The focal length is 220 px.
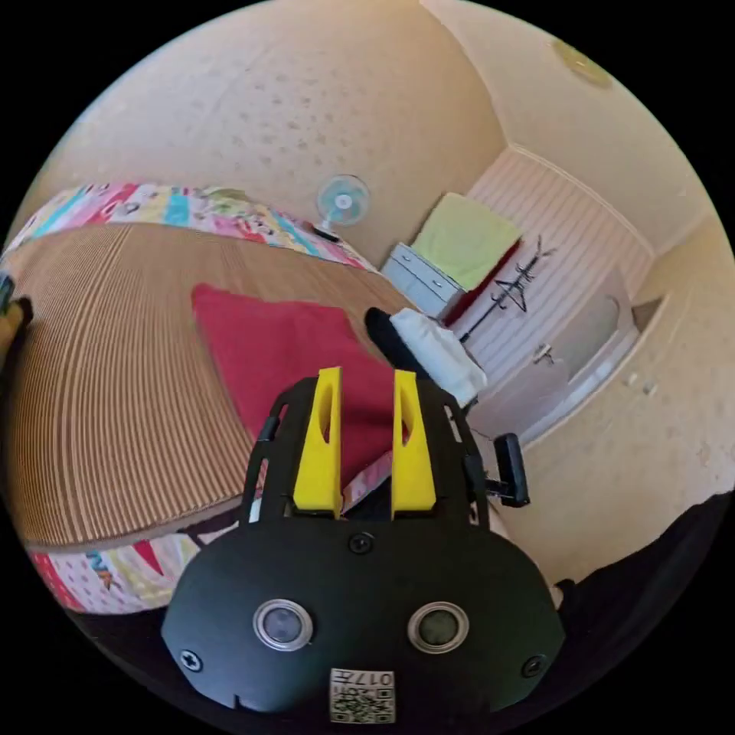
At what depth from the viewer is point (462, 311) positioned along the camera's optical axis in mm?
2280

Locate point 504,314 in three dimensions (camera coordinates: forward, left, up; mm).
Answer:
(2026, -1461, 651)

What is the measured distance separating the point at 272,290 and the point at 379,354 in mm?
334

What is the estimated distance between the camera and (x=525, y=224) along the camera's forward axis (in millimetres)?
1643

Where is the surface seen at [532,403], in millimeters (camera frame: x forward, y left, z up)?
(1922, -1739, -305)

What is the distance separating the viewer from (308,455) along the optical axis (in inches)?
2.89

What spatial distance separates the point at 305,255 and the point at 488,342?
2.105 m

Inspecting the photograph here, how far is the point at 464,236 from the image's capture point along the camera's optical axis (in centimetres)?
185.5

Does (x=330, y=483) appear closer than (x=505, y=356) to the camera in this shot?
Yes

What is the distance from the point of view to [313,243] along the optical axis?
1080 millimetres

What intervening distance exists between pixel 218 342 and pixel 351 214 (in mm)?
1481

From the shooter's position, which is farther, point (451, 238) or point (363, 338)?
point (451, 238)

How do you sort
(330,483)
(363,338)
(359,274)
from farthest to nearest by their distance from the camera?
(359,274) > (363,338) > (330,483)

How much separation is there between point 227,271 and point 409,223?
7.298 feet

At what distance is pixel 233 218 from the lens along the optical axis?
742 mm

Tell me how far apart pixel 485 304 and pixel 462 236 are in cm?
77.5

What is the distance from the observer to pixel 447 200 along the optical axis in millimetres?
1833

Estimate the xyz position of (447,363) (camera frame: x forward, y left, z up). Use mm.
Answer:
(582, -217, 31)

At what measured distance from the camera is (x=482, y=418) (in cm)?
216.1

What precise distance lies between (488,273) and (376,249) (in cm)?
117.8

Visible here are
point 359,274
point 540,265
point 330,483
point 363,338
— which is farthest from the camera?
point 540,265

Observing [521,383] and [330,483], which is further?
[521,383]

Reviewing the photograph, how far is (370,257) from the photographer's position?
2.102 meters
